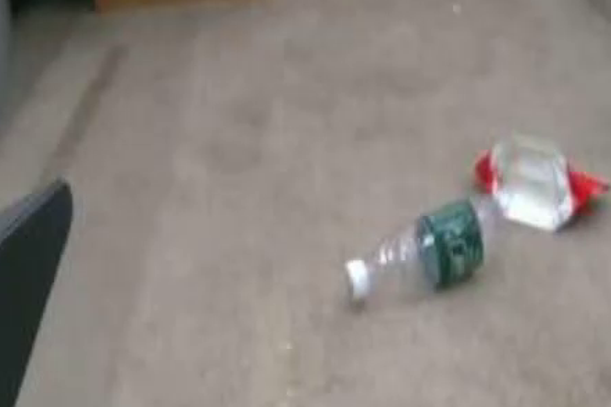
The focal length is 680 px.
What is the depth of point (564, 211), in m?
0.797
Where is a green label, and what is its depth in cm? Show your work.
Position in the image: (450, 240)
Endpoints: (420, 254), (482, 233)
Size in the image = √((482 - 420)² + (254 - 233)²) = 65 px
Physical size ≈ 6.8 cm
Distance from the camera = focal length × physical size / size in the image = 680 × 6.8 / 65 = 71.1 cm
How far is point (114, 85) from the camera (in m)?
1.253
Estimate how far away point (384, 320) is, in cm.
71.6
